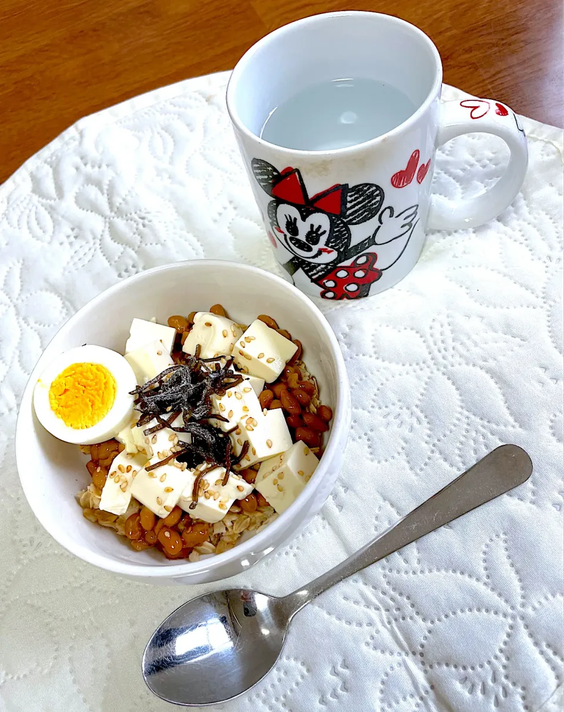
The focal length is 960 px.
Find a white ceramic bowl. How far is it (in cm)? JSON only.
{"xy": [113, 331], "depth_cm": 39.3}
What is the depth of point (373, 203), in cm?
35.7
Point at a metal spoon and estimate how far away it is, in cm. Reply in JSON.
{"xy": [262, 621], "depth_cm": 35.0}
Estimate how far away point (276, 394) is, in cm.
38.0
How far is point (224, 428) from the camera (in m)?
0.37
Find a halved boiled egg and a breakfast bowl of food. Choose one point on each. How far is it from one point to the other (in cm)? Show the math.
Halved boiled egg: pixel (86, 395), depth: about 36.7 cm
Breakfast bowl of food: pixel (184, 422), depth: about 36.6 cm
Offset in the image plane: about 3.9 cm
Depth offset = 36.7 - 36.6 = 0.1 cm
Straight-line distance = sqrt(offset in the image plane^2 + depth offset^2) = sqrt(3.9^2 + 0.1^2) = 3.9 cm
